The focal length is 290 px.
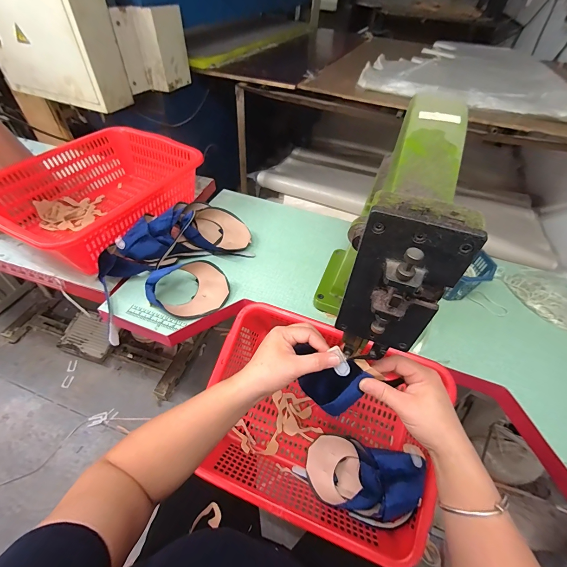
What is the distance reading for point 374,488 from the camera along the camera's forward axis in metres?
0.483

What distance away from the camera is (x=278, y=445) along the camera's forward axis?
614mm

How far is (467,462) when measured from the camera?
295 millimetres

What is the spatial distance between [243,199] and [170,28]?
0.778 meters

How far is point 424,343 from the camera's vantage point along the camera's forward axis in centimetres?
54.6

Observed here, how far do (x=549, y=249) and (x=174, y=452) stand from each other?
1.719 m

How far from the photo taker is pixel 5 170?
63.9 cm

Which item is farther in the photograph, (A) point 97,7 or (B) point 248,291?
(A) point 97,7

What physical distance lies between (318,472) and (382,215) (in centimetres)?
55.9

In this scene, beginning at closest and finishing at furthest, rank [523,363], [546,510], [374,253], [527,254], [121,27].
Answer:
[374,253] → [523,363] → [546,510] → [121,27] → [527,254]

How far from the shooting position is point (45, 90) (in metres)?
1.053

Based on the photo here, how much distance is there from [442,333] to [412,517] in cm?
31.5

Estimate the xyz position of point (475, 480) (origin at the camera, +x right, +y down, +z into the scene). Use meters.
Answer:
(0.191, 0.197, 0.291)

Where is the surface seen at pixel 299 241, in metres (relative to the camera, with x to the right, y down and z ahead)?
(0.042, -0.108, 0.743)

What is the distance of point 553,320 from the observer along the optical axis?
598 mm

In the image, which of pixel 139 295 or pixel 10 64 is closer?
pixel 139 295

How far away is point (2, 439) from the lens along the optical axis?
1037 millimetres

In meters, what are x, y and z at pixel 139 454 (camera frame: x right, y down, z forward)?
(-0.165, 0.197, 0.335)

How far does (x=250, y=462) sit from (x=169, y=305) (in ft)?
1.143

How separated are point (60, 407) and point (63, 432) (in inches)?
3.83

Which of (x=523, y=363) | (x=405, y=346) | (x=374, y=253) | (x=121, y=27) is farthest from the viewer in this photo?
(x=121, y=27)

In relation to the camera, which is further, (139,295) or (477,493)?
(139,295)

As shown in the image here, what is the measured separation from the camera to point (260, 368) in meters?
0.338
